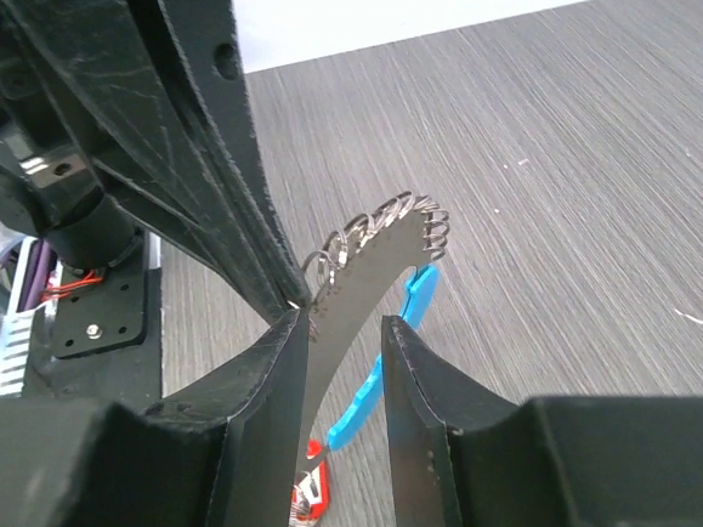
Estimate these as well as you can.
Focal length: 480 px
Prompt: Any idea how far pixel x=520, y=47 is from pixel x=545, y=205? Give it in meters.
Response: 0.247 m

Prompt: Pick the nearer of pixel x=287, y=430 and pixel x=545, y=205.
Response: pixel x=287, y=430

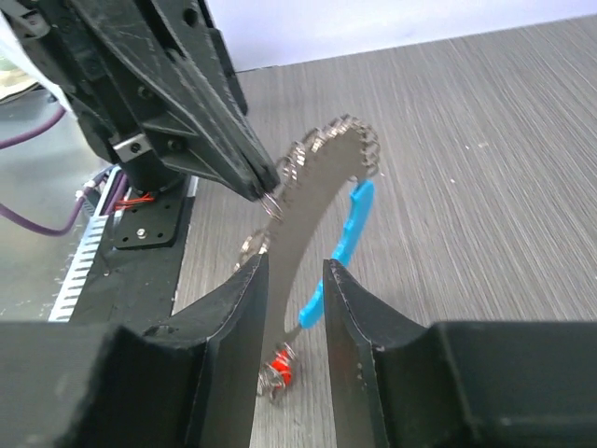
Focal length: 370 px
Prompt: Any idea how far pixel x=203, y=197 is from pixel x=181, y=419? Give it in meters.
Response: 0.389 m

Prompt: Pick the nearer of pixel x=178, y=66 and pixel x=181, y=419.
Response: pixel x=181, y=419

